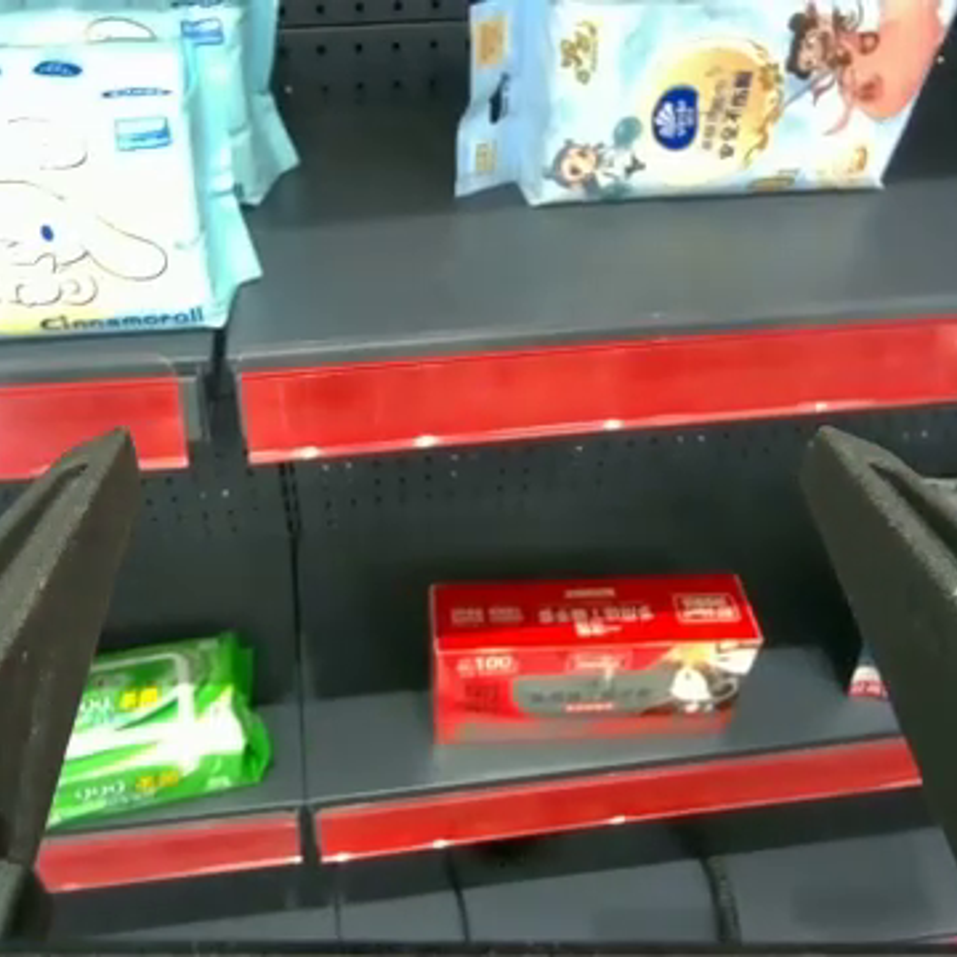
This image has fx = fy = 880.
Does the green wipes pack come before or after the image centre in a right-to-left scan? Answer: after
For a grab at the centre of this view, which way should the robot correct to get the green wipes pack, right or left? Answer: left
